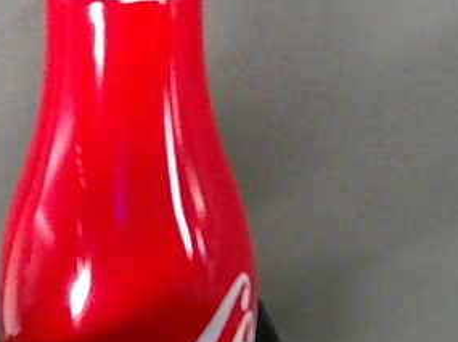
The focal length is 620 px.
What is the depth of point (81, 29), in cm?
9.7
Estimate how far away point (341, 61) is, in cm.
17.0
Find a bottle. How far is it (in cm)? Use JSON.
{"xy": [129, 268], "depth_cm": 9.9}
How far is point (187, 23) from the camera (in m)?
0.101
